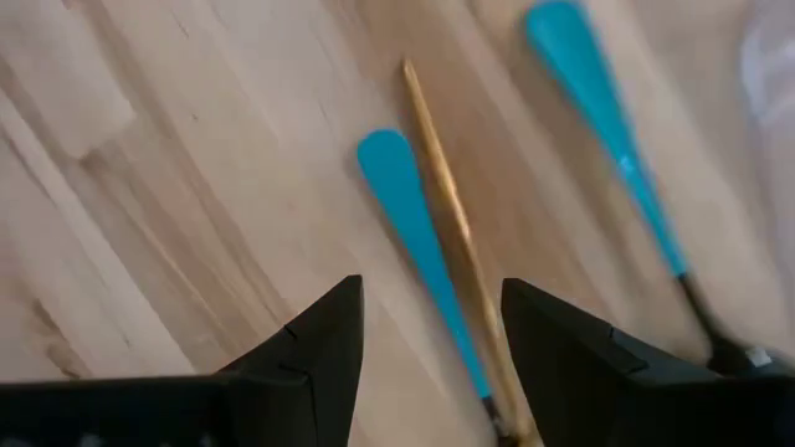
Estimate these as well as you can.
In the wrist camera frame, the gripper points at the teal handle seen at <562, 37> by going up.
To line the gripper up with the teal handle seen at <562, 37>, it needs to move 4.8 cm right.
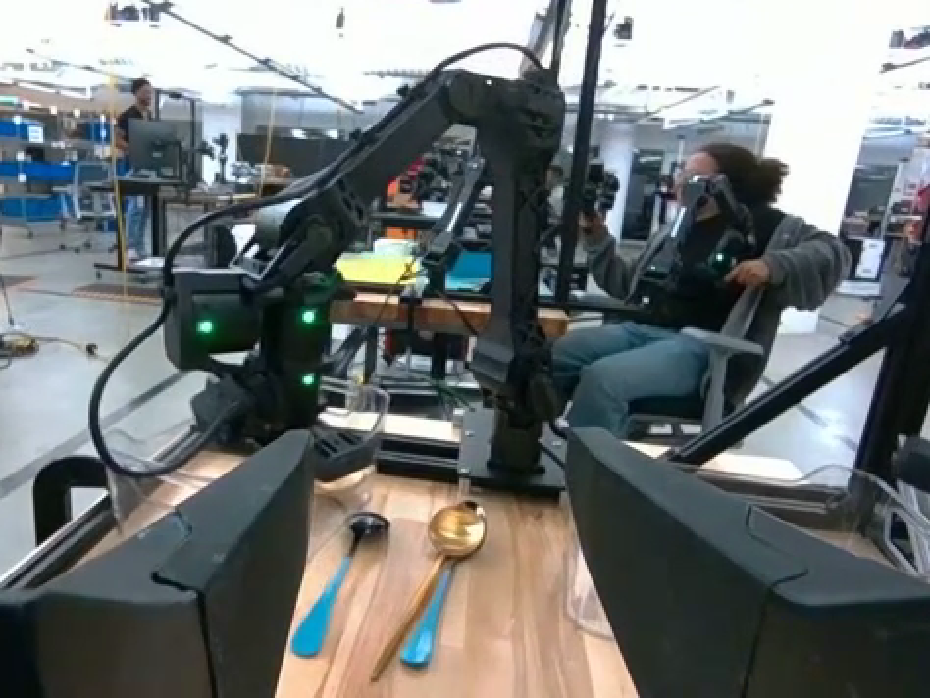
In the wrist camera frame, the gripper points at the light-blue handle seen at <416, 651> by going down.
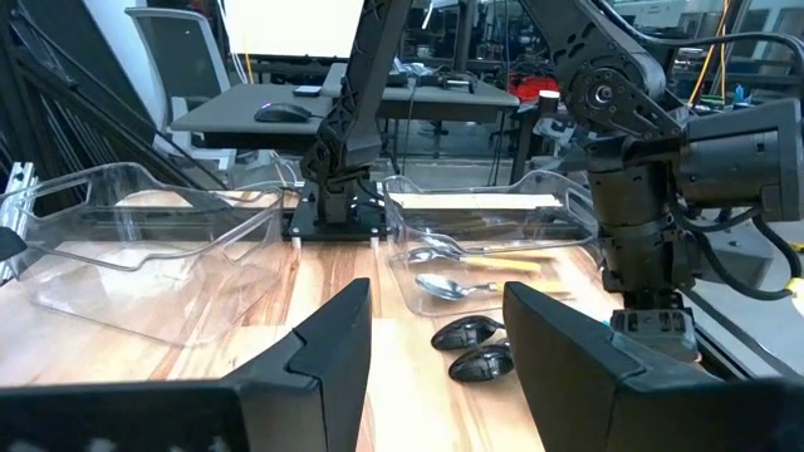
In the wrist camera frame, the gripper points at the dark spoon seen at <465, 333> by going down.
